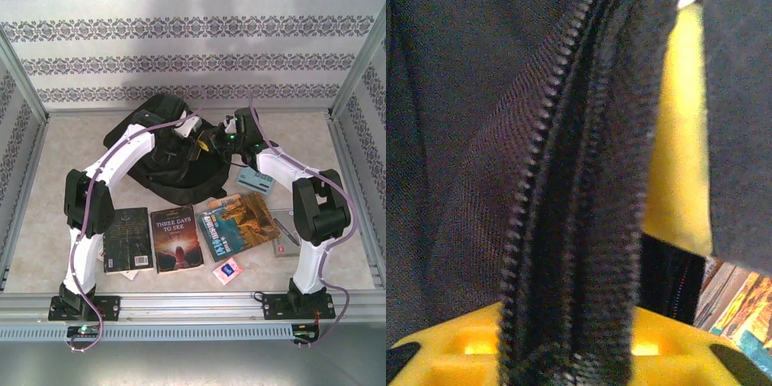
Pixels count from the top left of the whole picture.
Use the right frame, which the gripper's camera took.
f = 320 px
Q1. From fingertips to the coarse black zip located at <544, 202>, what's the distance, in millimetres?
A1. 50 millimetres

